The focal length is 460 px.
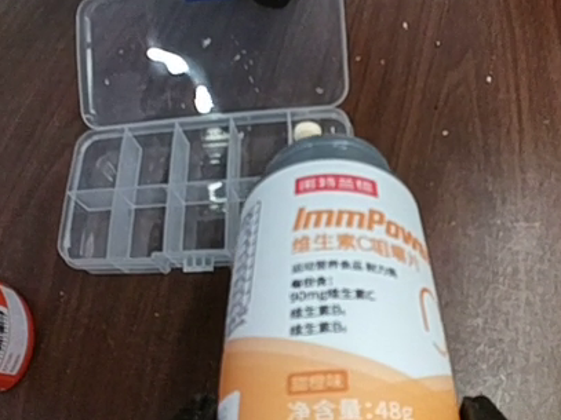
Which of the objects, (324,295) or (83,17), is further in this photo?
(83,17)

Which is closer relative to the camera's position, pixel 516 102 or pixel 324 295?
pixel 324 295

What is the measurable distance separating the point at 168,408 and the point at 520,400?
13.7 centimetres

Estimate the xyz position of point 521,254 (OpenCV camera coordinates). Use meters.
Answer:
(0.100, 0.020, 0.175)

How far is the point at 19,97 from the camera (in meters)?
0.248

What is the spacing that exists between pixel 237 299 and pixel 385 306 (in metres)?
0.033

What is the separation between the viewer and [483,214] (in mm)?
185

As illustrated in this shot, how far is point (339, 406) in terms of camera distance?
70 millimetres

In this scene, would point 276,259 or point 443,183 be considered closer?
point 276,259

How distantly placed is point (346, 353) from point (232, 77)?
0.522 feet

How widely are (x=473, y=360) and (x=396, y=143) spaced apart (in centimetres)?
10.0

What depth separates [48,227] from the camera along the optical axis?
0.210 metres

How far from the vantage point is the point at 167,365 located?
0.178 m

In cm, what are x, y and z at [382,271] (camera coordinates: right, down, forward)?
(2.0, 1.3, 9.1)

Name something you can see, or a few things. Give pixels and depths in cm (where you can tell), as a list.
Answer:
- clear organizer box (144, 208)
- uncapped bottle (337, 307): 8.4 cm

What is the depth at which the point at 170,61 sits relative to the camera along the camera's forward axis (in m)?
0.206

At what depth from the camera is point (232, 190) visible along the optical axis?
0.194 m

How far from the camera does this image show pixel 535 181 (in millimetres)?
187
